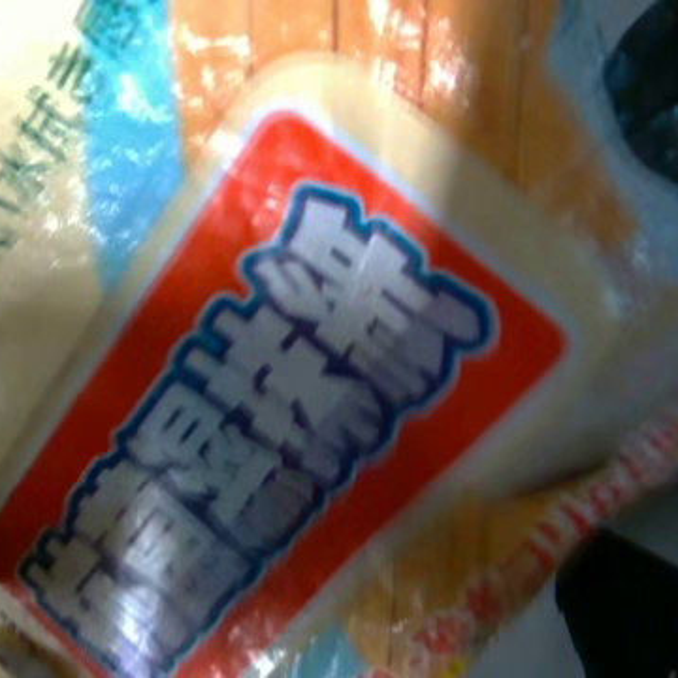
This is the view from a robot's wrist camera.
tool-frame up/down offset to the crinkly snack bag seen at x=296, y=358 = up: 31 mm
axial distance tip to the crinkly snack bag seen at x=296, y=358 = 8 mm
